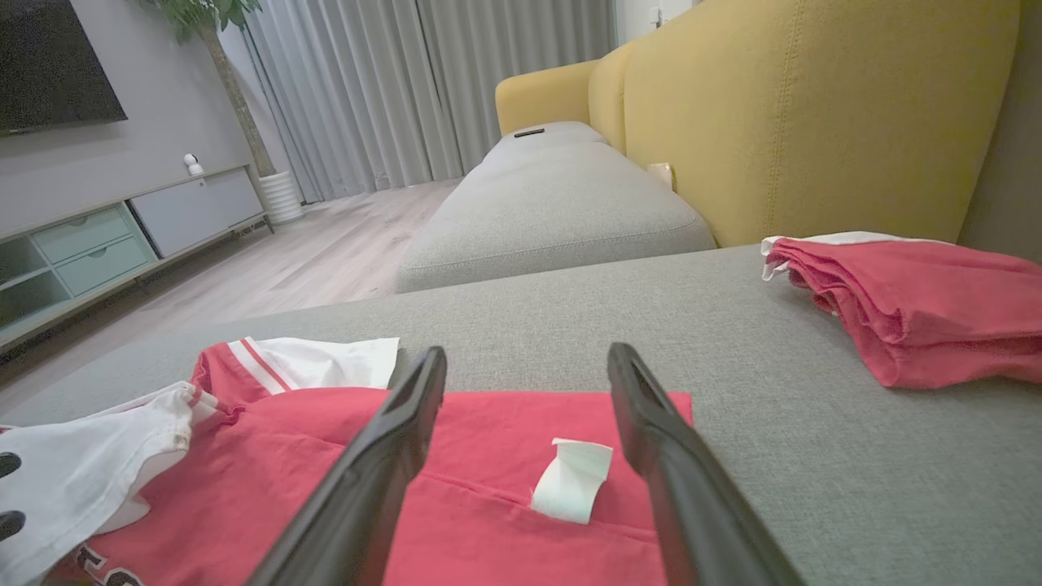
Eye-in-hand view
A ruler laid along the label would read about 3.3 cm.
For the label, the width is 2.4 cm.
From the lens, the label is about 17.1 cm away.
